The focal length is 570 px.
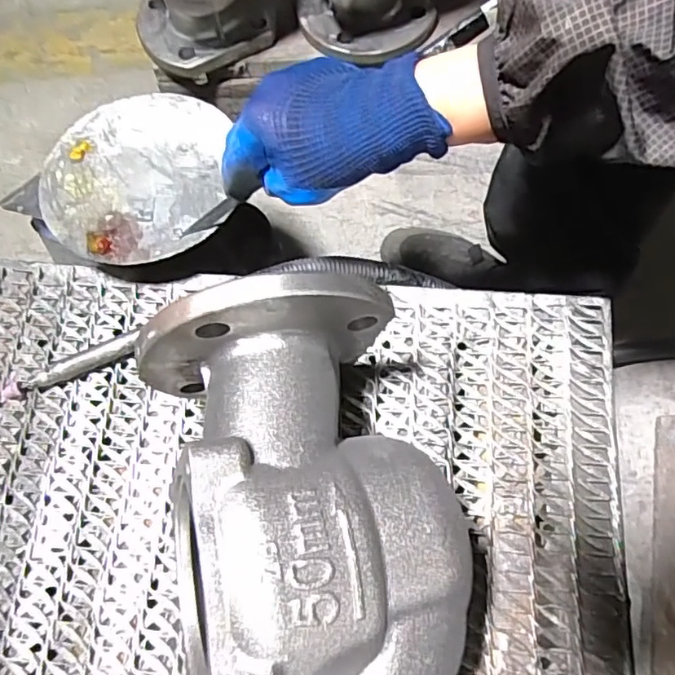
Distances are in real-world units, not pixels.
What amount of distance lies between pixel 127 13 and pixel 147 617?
0.838 m

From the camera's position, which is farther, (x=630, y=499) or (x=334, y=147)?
(x=630, y=499)

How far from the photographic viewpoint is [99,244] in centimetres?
43.6

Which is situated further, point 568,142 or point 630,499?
point 630,499

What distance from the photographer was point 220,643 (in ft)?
0.754

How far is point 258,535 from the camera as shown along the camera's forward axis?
242 millimetres

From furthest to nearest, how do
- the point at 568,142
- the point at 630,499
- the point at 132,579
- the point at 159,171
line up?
the point at 630,499 > the point at 159,171 > the point at 132,579 > the point at 568,142

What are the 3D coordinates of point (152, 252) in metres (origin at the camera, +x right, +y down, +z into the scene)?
(-0.141, -0.065, 0.434)

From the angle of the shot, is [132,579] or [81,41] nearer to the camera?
[132,579]

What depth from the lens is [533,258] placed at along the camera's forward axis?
1.694 feet

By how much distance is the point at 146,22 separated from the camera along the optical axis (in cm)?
63.5

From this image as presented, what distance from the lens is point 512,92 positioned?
28.3 cm

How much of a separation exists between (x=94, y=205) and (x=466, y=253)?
374 mm

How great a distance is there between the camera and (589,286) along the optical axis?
0.497 meters

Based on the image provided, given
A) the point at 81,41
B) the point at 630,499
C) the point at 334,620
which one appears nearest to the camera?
the point at 334,620

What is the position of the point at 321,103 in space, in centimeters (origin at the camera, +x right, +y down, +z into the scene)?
(-0.9, -13.5, 32.8)

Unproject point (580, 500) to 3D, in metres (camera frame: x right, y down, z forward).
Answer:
(0.168, 0.112, 0.393)

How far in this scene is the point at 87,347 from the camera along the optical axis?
0.450 meters

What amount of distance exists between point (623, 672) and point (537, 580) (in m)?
0.069

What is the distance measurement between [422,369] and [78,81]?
683mm

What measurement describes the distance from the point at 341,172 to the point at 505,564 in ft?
0.912

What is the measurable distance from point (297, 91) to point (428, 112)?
8.5 cm

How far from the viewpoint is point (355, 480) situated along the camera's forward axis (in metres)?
0.279
